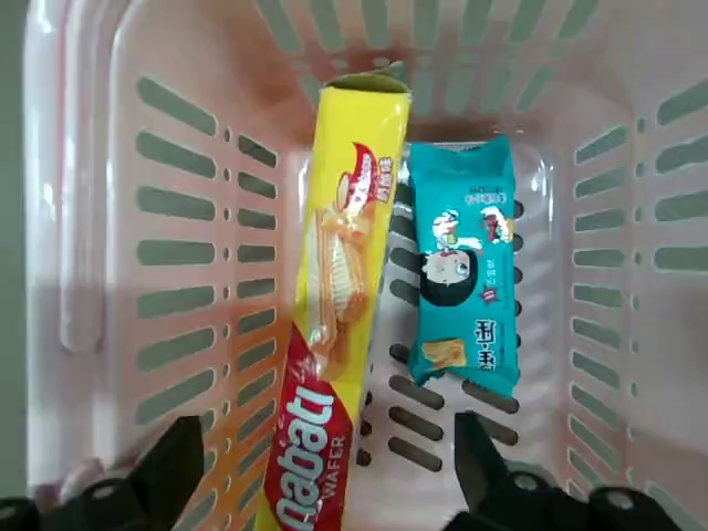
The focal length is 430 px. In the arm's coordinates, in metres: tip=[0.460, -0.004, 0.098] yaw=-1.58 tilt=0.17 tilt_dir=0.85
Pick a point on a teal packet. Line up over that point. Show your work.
Teal packet: pixel (462, 204)
Where the gripper would land: (332, 417)
Gap right in the image ≈ 0.053 m
Gap up in the image ≈ 0.084 m
Image right, in the arm's axes = (cos(yaw), sin(yaw)) = (cos(-1.58), sin(-1.58)) = (-0.009, -1.000)
Image up, in the arm's axes = (-sin(yaw), cos(yaw)) = (1.000, -0.009)
Move = gap right × image right + gap up × image up = 0.053 × (-0.009, -1.000) + 0.084 × (1.000, -0.009) = (0.084, -0.054) m
Target = tip + move = (0.460, -0.004) + (0.084, -0.054) = (0.544, -0.058) m
Length of the move = √(0.084² + (-0.054)²) = 0.100 m
Already lined up (within 0.02 m)? 0.100 ≥ 0.02, so no
